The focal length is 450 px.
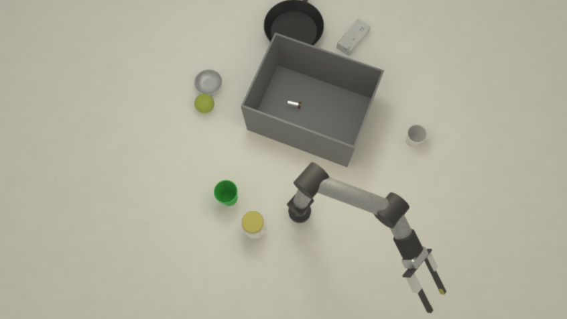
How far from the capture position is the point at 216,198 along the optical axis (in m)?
1.528

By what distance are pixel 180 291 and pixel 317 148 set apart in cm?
67.7

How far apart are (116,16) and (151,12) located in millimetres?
140

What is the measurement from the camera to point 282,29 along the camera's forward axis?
1.825 m

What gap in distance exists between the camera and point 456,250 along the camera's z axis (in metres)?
1.556

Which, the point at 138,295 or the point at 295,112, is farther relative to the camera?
the point at 295,112

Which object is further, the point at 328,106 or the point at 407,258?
the point at 328,106

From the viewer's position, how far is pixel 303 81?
1755 millimetres

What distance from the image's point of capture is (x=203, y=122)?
5.630 ft

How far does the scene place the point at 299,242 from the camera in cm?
157.6

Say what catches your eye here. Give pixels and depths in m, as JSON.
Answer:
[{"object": "cup", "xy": [415, 135], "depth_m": 1.676}, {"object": "pan", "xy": [295, 20], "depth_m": 1.836}, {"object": "box", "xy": [353, 37], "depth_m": 1.763}, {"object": "jar", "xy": [254, 224], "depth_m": 1.468}]

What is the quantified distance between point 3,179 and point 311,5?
4.406 ft

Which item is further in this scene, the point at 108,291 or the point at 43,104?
the point at 43,104

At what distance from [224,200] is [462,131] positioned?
0.920 m

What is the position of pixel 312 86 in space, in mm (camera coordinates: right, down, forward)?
(113, -282, 1748)

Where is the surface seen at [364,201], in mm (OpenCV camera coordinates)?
(197, 101, 1089)

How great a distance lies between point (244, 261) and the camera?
1561mm

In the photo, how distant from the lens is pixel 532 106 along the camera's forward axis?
67.26 inches
